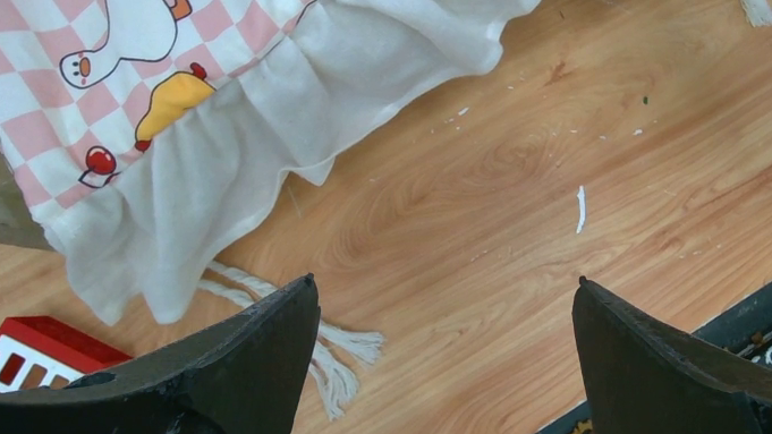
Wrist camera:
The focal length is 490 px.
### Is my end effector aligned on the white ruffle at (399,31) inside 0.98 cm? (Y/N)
N

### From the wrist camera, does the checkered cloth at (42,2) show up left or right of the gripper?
left

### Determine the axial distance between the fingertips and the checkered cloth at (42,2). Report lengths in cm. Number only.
13.1

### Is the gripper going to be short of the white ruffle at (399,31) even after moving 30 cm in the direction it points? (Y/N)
N

